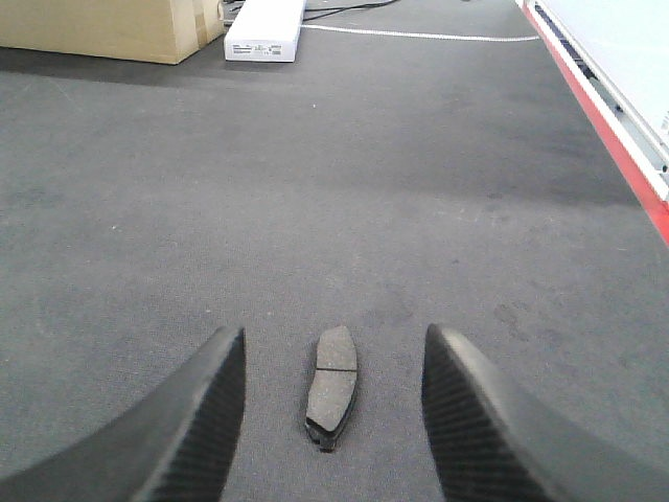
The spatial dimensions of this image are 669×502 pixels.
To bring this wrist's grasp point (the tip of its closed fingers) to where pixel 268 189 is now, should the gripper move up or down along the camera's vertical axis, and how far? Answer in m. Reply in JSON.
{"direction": "up", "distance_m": 0.086}

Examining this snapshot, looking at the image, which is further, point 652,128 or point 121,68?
point 121,68

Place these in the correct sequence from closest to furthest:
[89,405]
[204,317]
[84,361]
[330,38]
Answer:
[89,405]
[84,361]
[204,317]
[330,38]

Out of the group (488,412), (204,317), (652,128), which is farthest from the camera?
(652,128)

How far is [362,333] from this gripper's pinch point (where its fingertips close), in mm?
338

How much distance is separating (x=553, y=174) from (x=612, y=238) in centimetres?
14.6

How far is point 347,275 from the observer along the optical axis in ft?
1.693

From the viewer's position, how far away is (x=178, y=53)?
100.2cm

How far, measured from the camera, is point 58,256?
529mm

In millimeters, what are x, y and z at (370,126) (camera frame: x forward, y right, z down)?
(808, 57, -170)

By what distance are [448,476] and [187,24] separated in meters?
1.071

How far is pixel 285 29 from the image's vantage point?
1.059 metres

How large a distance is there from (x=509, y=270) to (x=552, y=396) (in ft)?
0.498

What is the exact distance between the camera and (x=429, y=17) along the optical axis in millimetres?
1360

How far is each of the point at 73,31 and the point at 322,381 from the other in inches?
37.05

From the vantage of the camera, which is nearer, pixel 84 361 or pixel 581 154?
pixel 84 361

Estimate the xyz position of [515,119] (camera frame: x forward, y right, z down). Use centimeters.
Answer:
(84.0, 29.3, -18.5)

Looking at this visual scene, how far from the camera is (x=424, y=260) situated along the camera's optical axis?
0.537 m

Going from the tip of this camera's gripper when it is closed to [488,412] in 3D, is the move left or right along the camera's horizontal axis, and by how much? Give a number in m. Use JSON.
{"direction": "right", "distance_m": 0.024}

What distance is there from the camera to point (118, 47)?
1014 millimetres

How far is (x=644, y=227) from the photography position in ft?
1.954

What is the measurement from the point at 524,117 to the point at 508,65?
26.1 centimetres

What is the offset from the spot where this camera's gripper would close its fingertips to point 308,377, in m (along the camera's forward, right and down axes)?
(0.294, -0.020, 0.084)

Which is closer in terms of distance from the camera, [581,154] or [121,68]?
[581,154]

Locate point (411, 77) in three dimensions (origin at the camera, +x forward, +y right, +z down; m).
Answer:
(0.988, 0.147, -0.298)

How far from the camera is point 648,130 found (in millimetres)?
748

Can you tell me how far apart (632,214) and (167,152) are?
599 mm
